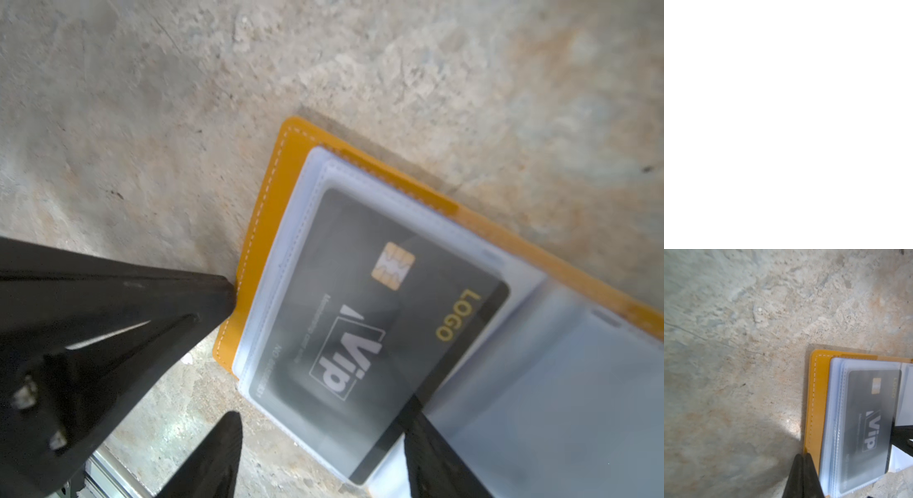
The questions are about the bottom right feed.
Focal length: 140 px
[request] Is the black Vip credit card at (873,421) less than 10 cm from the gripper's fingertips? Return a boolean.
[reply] True
